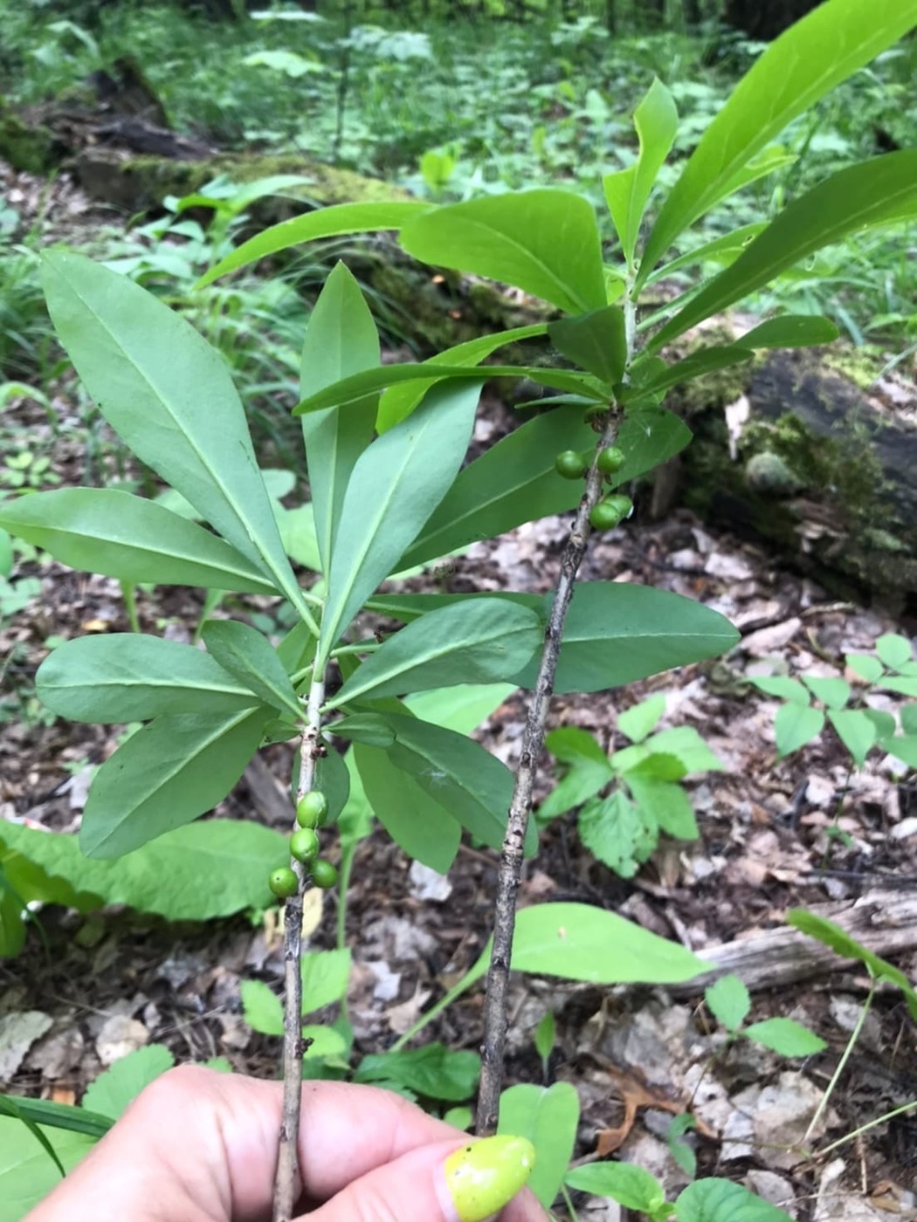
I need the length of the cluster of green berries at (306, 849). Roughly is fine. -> 0.02 m
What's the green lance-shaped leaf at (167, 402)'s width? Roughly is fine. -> 0.03 m
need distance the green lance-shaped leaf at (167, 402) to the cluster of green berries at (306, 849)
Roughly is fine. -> 0.10 m
